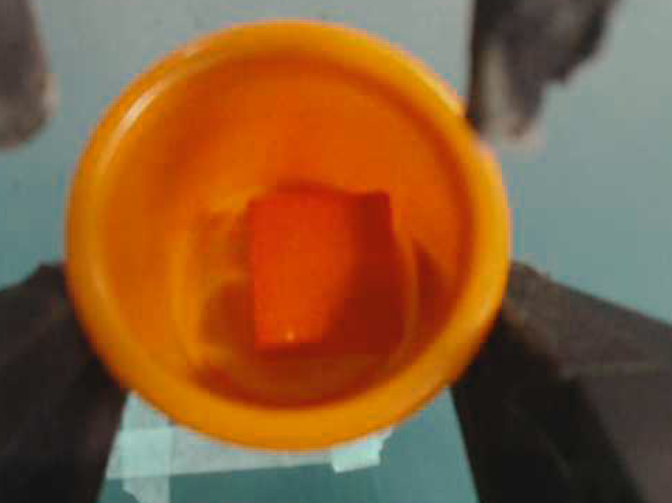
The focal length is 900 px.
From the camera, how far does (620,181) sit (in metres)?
0.237

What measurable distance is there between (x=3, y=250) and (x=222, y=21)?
88 millimetres

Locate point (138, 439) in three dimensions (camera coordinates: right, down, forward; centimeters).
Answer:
(-5.1, 4.8, 22.9)

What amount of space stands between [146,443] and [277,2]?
0.415 ft

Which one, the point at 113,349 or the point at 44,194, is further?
the point at 44,194

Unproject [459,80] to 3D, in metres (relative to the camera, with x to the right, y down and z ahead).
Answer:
(0.033, -0.046, 0.244)

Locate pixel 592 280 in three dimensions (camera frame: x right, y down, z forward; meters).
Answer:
(0.065, 0.007, 0.232)

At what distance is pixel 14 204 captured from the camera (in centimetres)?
24.1

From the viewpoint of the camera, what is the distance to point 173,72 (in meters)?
0.121

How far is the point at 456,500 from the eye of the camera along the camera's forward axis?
222mm

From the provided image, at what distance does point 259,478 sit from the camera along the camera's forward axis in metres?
0.226

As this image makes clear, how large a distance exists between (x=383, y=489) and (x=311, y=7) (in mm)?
132

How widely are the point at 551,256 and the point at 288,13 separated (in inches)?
3.89

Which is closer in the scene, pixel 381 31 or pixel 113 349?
pixel 113 349

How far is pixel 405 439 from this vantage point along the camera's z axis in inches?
8.91

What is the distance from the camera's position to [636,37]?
246 mm

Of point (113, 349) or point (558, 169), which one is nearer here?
point (113, 349)

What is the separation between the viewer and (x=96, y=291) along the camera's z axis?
111 millimetres

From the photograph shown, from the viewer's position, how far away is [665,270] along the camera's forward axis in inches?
9.11
